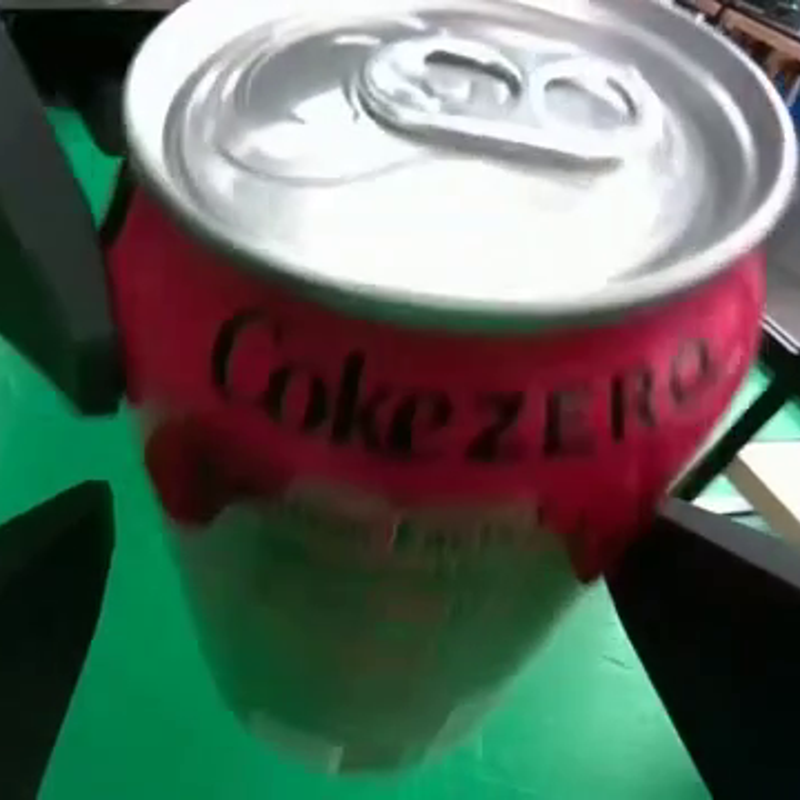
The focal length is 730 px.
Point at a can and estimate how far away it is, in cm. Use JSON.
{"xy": [434, 258], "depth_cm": 5.0}
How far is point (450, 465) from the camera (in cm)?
5.8
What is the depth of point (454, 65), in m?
0.064
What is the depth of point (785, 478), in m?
0.305
